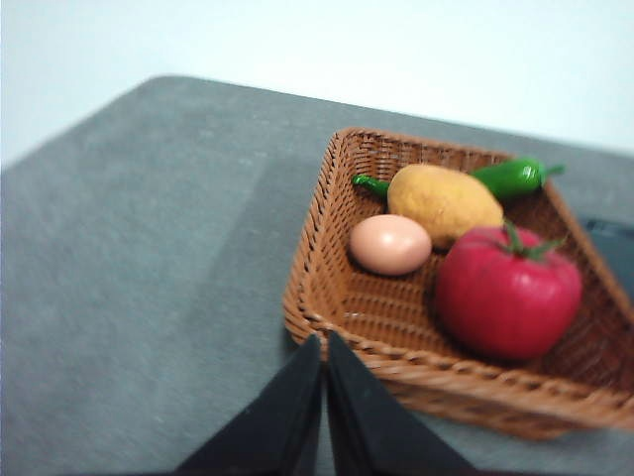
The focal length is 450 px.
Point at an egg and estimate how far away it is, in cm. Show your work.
Pixel: (389, 244)
Opposite edges: (348, 245), (432, 245)
Span in the image = 432 - 348 = 84 px
Physical span ≈ 6.1 cm
Distance from the camera = focal length · physical span / span in the image = 450 · 6.1 / 84 = 32.7 cm
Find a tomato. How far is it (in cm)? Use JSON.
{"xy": [507, 294], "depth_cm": 24.2}
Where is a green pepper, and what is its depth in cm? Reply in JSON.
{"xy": [510, 178], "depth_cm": 38.3}
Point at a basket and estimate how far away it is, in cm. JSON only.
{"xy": [327, 297], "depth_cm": 27.0}
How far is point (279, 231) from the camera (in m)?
0.376
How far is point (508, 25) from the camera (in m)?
0.633
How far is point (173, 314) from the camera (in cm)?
28.0
